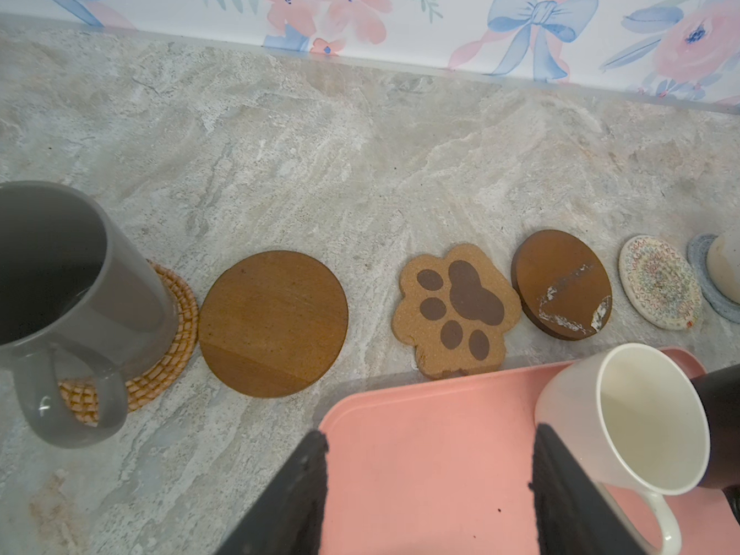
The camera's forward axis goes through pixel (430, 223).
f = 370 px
(1) How is the paw positioned relative to the gripper's fingertips? Answer with x, y, z in cm, where the camera axes are x right, y down, z forward.
Solution: (2.7, 1.8, 23.1)
